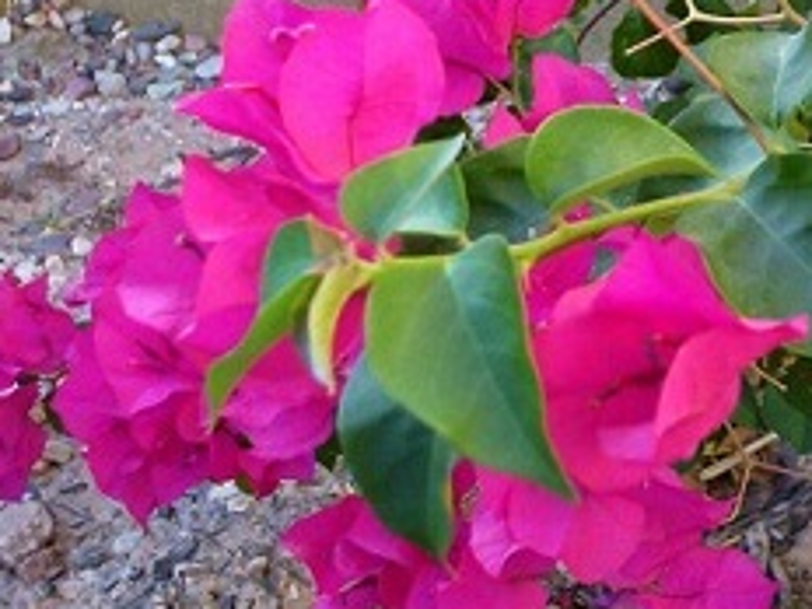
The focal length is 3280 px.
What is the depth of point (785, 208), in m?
0.583
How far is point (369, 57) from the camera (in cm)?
58.0
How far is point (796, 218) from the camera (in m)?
0.582
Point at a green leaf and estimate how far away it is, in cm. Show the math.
Pixel: (463, 355)
Endpoints: (407, 260), (565, 495)
Size in pixels = √((565 - 407)² + (495 - 260)²) = 283 px
Actual size ≈ 4.3 cm
Distance from the camera = focal length × actual size / size in pixels = 3280 × 4.3 / 283 = 49.8 cm
